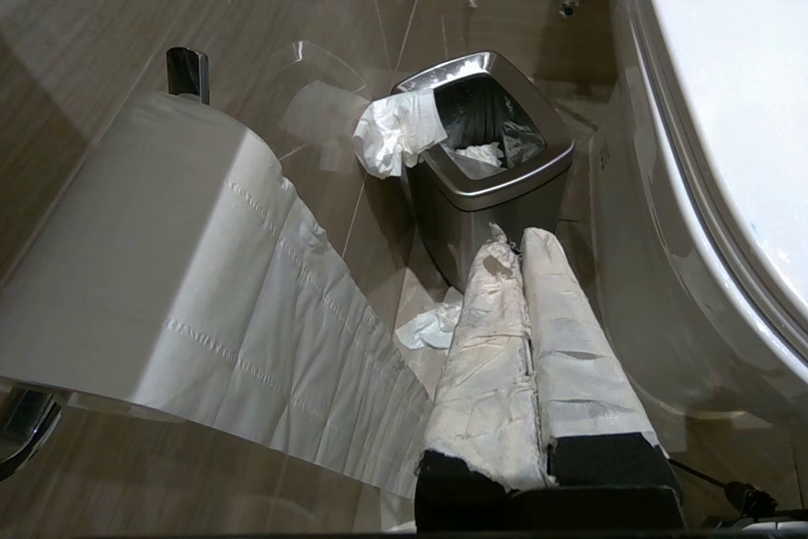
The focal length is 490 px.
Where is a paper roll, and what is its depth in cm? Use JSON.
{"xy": [182, 309], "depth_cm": 14.8}
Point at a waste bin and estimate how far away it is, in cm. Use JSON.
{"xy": [472, 193], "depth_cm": 56.7}
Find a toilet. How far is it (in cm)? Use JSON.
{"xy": [771, 143], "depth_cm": 37.1}
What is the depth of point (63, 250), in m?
0.138
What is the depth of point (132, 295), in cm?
14.0
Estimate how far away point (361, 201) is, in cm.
60.8
